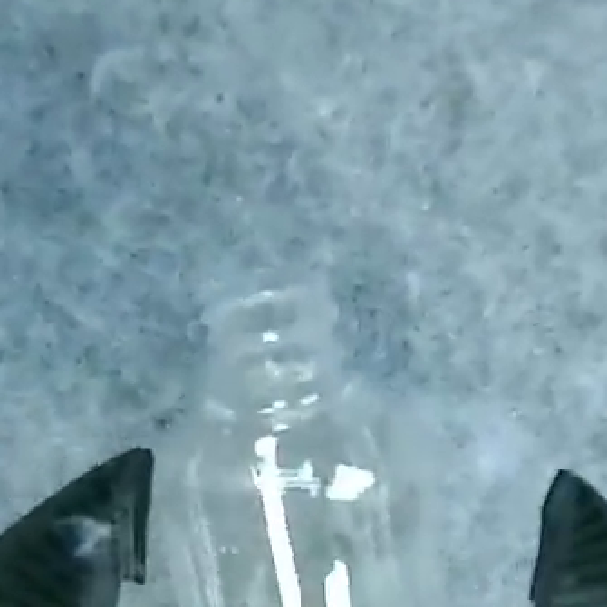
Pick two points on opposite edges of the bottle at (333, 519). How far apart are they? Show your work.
Physical size ≈ 4.7 cm
Endpoints: (168, 527), (425, 516)
Apparent size = √((425 - 168)² + (527 - 516)²) = 257 px
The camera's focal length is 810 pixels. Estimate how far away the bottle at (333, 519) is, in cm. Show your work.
Depth = focal length · physical size / apparent size = 810 · 4.7 / 257 = 14.8 cm
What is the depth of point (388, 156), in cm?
13.4
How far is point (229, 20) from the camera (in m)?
0.127
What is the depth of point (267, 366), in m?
0.142
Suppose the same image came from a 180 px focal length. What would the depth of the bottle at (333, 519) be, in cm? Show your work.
Depth = focal length · physical size / apparent size = 180 · 4.7 / 257 = 3.3 cm
